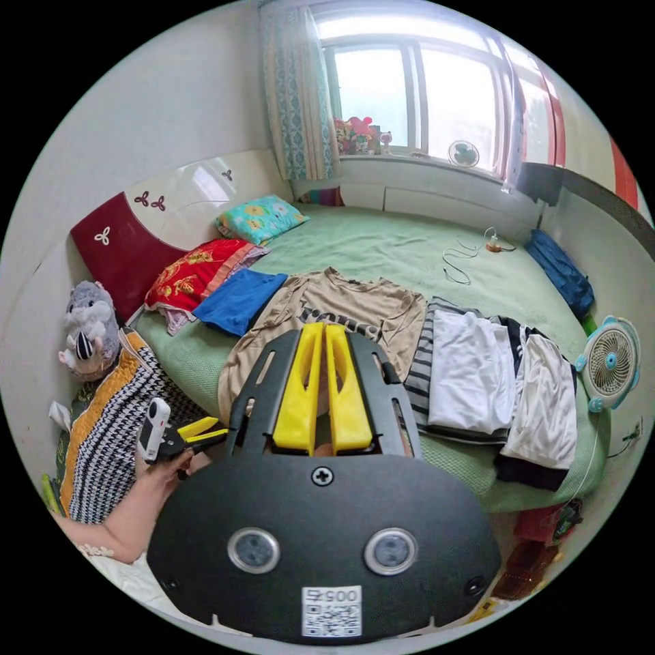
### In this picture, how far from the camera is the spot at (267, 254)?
845 millimeters

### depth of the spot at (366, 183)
1141 millimeters

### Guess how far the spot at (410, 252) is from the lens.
778 millimeters

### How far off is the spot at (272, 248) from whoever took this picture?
895 millimeters

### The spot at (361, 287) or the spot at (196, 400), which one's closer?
the spot at (196, 400)

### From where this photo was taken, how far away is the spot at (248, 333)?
492 millimeters

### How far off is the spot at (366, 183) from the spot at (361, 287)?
1103 millimeters

